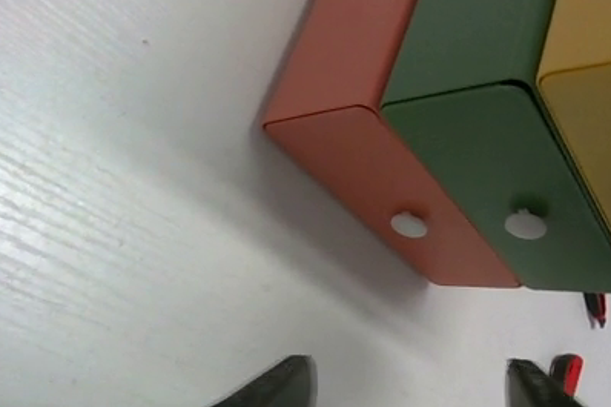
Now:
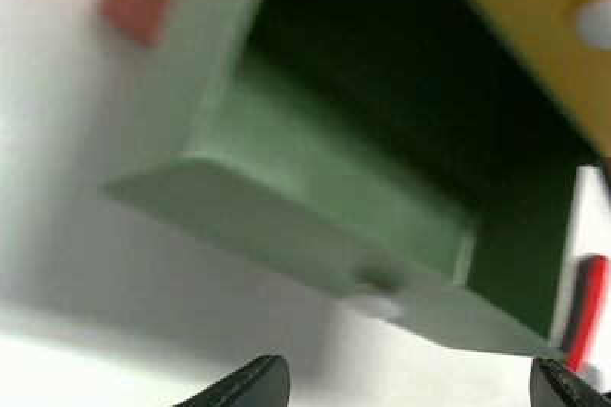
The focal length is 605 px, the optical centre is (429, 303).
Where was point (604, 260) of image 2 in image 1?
[575, 358]
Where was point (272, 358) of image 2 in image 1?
on the gripper
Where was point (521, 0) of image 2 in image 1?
out of view
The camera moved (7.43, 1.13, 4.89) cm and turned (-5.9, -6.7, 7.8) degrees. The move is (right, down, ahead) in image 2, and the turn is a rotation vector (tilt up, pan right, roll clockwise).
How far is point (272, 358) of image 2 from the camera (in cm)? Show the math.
Same point in image 1: it moves with the camera, so can't triangulate
Depth by eye ≈ 14.1 cm
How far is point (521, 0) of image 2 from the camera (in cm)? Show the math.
Same point in image 1: out of view, so can't triangulate
Depth by eye ≈ 20.2 cm
